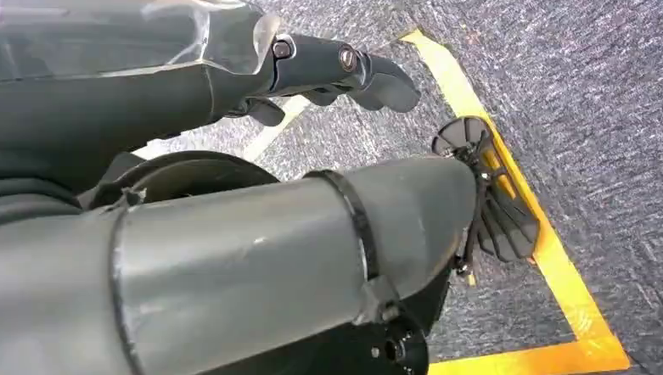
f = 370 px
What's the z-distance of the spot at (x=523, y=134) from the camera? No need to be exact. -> Around 53 cm.
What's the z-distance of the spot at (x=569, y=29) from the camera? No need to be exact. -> Around 48 cm.
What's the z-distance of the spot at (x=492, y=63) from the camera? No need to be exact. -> Around 56 cm.
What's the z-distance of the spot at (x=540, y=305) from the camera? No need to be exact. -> Around 54 cm.
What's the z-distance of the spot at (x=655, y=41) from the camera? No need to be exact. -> Around 42 cm.
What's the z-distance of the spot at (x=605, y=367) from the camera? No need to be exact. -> Around 49 cm.
